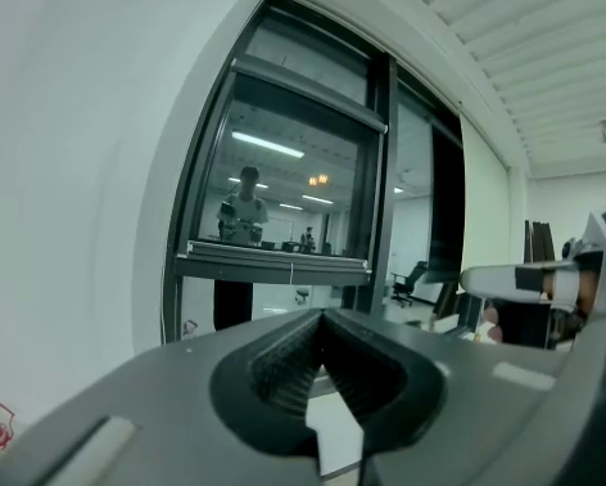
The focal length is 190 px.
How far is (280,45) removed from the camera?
2.232ft

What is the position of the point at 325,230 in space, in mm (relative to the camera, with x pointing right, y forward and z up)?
(91, 782, 49)

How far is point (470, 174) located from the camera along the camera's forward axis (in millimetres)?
1102

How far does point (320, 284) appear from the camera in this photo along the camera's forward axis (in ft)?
2.46

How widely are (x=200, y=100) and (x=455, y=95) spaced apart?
70.65 inches

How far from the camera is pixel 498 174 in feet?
4.67

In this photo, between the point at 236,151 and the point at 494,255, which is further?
the point at 494,255

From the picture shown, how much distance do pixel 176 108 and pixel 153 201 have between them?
0.21 meters

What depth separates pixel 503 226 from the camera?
4.785 ft

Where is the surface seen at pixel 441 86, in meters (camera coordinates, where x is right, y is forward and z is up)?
(1.027, 0.946, 1.154)

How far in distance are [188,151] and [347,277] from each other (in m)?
0.74

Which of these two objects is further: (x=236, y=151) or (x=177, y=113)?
(x=236, y=151)

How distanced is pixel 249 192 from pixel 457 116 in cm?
172.0

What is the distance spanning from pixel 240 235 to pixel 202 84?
0.48 m

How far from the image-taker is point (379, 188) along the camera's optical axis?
0.80m

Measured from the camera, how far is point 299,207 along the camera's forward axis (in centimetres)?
73.3

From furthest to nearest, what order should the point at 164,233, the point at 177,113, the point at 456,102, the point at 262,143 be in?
the point at 456,102 > the point at 262,143 > the point at 164,233 > the point at 177,113

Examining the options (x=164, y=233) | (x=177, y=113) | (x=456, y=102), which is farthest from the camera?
(x=456, y=102)

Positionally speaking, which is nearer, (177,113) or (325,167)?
(177,113)

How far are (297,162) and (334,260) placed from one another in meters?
0.41

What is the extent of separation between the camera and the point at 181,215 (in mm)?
539

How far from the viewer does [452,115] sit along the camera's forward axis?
3.513 feet

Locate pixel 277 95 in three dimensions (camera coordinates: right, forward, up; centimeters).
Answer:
(-11.3, 63.7, 57.8)
